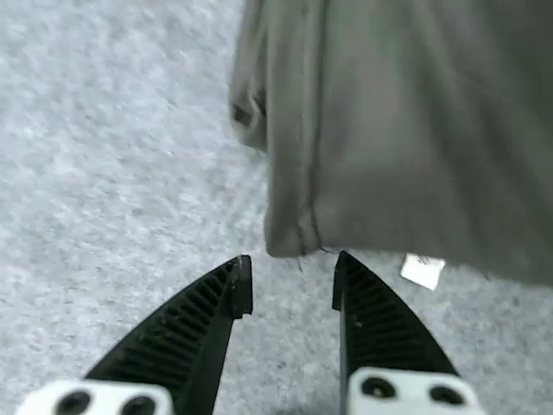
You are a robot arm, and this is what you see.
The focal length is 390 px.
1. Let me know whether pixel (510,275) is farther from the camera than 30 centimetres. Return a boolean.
False
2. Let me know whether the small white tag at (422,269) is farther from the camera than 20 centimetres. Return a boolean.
False
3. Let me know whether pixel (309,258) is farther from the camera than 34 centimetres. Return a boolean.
False
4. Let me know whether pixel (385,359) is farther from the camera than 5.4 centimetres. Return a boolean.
True
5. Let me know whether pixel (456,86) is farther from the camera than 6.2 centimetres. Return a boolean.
True
